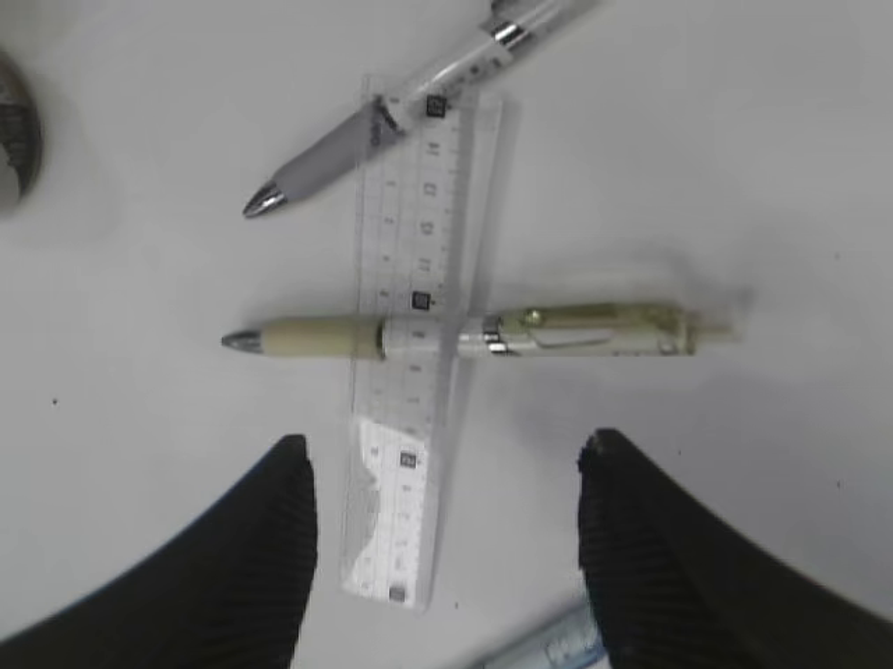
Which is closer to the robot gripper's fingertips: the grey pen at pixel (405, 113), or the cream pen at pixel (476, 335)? cream pen
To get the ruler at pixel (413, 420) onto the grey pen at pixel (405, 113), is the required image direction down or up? up
